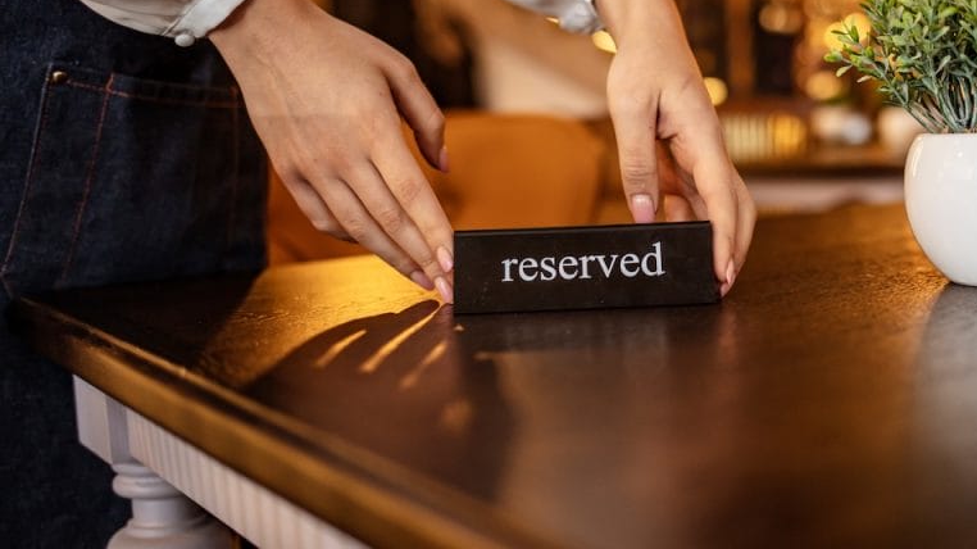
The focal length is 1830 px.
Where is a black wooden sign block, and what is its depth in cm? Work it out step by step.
Location: (584, 267)
Edge pixels: (457, 272), (709, 262)
Size in the image = √((709 − 457)² + (272 − 262)²) = 252 px
Real size ≈ 14.6 cm
Depth = focal length × real size / size in the image = 1830 × 14.6 / 252 = 106.0 cm
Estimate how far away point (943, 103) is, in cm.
110.1
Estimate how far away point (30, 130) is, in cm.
118.8
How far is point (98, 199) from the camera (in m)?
1.233
